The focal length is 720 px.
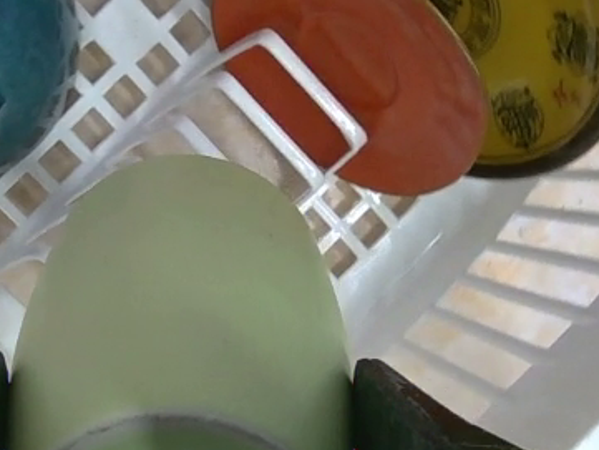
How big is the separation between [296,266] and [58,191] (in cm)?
18.5

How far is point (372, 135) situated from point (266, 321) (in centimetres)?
17.3

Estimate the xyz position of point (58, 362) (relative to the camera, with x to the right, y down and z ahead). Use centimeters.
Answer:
(-4.3, 2.4, 12.2)

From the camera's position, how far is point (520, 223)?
0.33m

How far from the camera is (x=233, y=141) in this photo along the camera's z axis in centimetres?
27.9

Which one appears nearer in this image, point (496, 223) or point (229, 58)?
point (229, 58)

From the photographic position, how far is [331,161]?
30.0 centimetres

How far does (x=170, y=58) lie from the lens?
313 millimetres

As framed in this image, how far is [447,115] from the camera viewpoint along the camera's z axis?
25.7 centimetres

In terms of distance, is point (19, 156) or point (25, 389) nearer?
point (25, 389)

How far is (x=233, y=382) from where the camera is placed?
4.56 inches

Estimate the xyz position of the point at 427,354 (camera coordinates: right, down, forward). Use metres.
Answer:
(0.052, 0.055, 0.310)

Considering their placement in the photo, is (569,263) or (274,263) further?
(569,263)

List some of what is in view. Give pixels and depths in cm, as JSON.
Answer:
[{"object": "yellow plate", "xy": [525, 4], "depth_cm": 24.6}, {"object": "pale green mug", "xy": [180, 303], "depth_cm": 12.6}, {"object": "orange-red saucer", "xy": [350, 53], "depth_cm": 26.9}]

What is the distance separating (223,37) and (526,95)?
117 millimetres

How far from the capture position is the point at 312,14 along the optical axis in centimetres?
26.3

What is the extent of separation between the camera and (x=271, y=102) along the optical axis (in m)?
0.29

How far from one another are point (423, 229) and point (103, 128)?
0.510 ft
